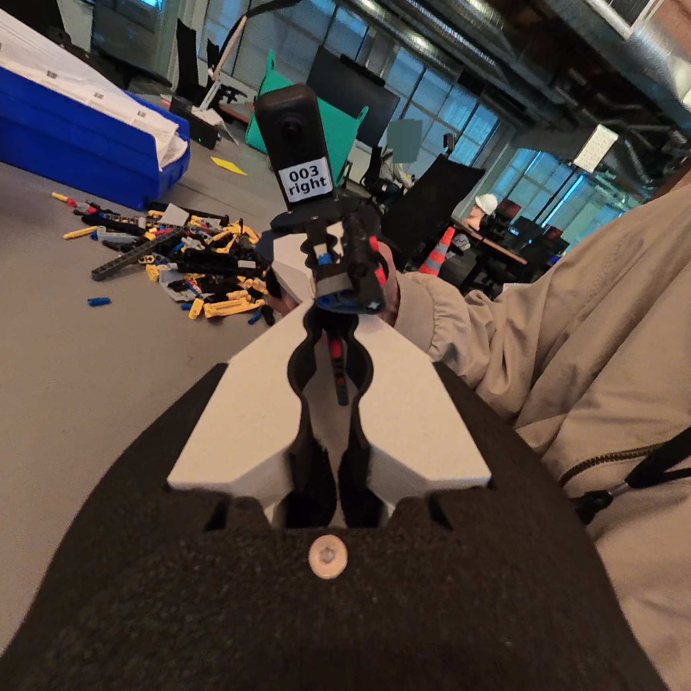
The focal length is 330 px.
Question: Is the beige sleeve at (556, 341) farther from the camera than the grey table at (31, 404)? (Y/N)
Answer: Y

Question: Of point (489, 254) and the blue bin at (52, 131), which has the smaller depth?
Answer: The blue bin at (52, 131)

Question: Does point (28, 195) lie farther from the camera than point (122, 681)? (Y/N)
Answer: Y

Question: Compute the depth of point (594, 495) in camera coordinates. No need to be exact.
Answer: Around 28 cm

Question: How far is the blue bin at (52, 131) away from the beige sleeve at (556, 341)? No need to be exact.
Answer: Around 63 cm

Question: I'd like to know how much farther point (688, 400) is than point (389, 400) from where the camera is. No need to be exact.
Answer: Around 19 cm

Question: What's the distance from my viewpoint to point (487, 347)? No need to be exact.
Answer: Around 42 cm

